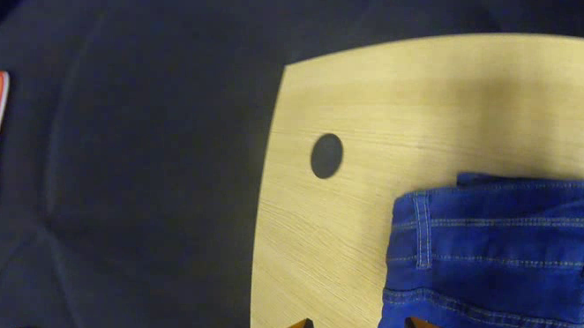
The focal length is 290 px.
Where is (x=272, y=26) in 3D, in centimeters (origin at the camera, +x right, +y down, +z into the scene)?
(-4.7, -27.3, 44.6)

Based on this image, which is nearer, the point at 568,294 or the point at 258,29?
the point at 568,294

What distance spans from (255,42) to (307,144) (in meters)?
0.237

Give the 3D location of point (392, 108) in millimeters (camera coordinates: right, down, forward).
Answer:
(96, -65, 266)

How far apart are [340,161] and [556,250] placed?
238 millimetres

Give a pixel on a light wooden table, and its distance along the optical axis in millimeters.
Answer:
(471, 93), 196 millimeters

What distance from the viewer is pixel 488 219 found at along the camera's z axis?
160 millimetres

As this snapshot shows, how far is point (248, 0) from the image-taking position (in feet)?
1.315

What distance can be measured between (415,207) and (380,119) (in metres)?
0.113

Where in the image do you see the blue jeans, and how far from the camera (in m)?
[502,249], 0.144 m

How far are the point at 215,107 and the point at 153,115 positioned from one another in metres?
0.103

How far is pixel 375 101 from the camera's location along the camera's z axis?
286 mm

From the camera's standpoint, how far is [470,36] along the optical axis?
7.87 inches

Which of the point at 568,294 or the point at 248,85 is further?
the point at 248,85

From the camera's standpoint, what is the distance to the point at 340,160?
31.6 centimetres

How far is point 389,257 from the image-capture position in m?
0.226

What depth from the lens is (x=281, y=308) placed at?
0.382 meters

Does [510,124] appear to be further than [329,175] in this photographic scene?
No

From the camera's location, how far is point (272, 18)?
1.431 feet
